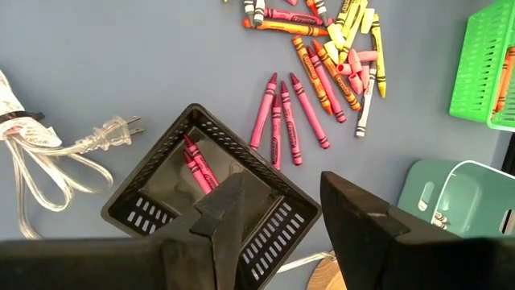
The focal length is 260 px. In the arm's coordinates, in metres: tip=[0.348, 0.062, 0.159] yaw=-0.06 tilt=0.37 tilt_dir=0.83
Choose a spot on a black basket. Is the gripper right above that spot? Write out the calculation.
Black basket: at (161, 200)
Spot straight below the gripper: (230, 152)
Error right in the picture ≈ -0.066 m
Error up in the picture ≈ -0.049 m
Picture right, in the arm's axes = (cos(yaw), sin(yaw)) = (cos(-0.06), sin(-0.06)) = (0.998, -0.060)
Picture up, in the arm's axes = (-sin(yaw), cos(yaw)) = (0.060, 0.998)
Move = error right · picture right + error up · picture up = -0.066 · (0.998, -0.060) + (-0.049) · (0.060, 0.998) = (-0.069, -0.045) m
New position = tip + move = (0.348, 0.062) + (-0.069, -0.045) = (0.279, 0.017) m
Length of the move = √((-0.069)² + (-0.045)²) = 0.082 m
Lined up (within 0.02 m)? 0.082 ≥ 0.02, so no
